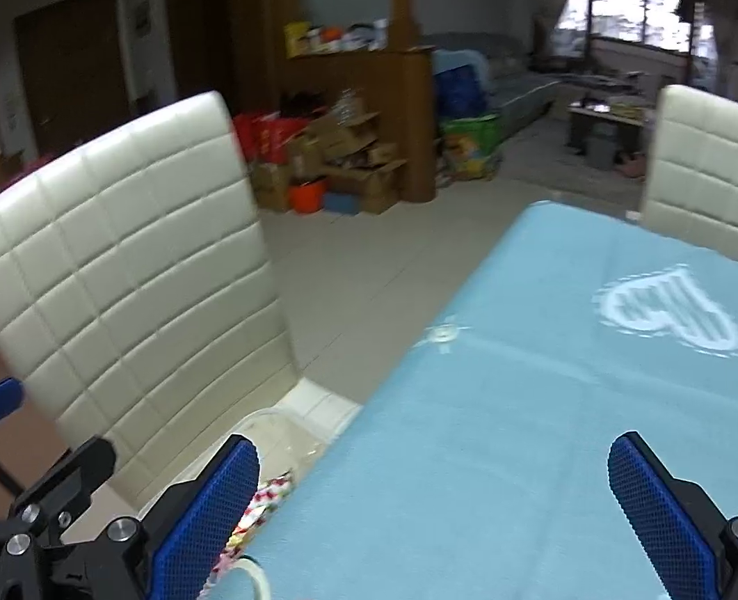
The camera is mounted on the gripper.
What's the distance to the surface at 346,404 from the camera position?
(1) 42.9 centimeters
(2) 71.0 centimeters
2
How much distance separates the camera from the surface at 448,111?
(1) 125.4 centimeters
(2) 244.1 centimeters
2
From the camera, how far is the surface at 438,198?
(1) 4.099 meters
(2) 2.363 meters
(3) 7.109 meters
2
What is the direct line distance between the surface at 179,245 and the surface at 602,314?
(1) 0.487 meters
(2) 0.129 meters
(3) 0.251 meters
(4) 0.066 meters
1
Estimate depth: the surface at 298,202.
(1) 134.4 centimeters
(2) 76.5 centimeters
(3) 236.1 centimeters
3
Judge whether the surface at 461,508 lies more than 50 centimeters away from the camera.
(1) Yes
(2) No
2
